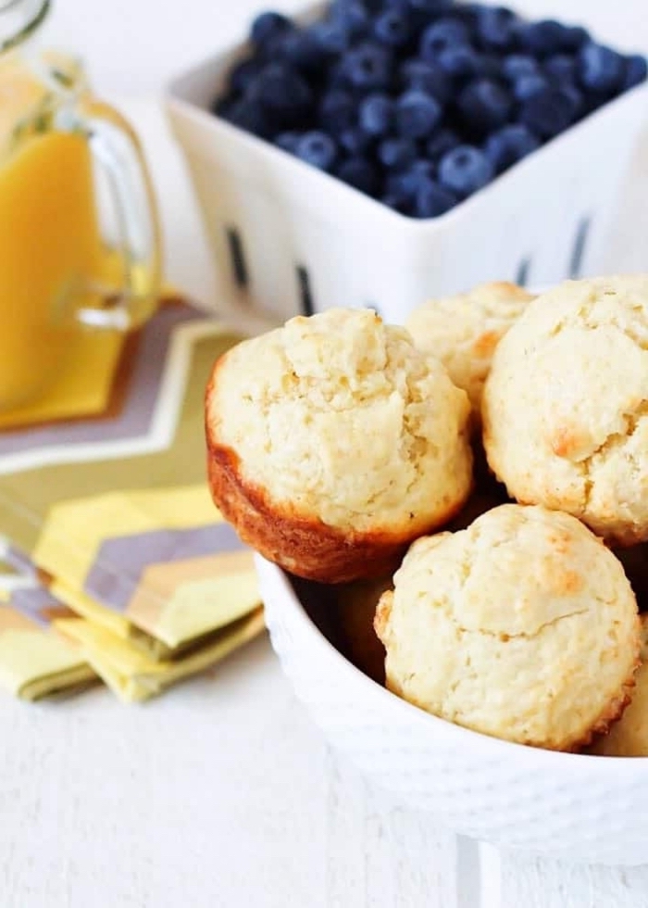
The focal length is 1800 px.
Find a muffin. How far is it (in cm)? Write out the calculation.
Pixel: (335, 444)
Edges: (224, 355), (439, 525)
Apparent size = √((439 − 224)² + (525 − 355)²) = 274 px
Physical size ≈ 6.7 cm
Depth = focal length × physical size ÷ apparent size = 1800 × 6.7 ÷ 274 = 44.0 cm
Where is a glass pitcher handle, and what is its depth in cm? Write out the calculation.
Pixel: (127, 215)
Edges: (103, 102), (136, 326)
Apparent size = √((136 − 103)² + (326 − 102)²) = 226 px
Physical size ≈ 7.9 cm
Depth = focal length × physical size ÷ apparent size = 1800 × 7.9 ÷ 226 = 62.9 cm
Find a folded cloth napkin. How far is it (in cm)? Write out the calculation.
Pixel: (149, 565)
Edges: (38, 539), (258, 593)
Apparent size = √((258 − 38)² + (593 − 539)²) = 227 px
Physical size ≈ 6.9 cm
Depth = focal length × physical size ÷ apparent size = 1800 × 6.9 ÷ 227 = 54.7 cm
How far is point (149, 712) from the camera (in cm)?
51.6
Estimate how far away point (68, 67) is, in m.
0.602
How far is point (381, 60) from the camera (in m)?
0.632
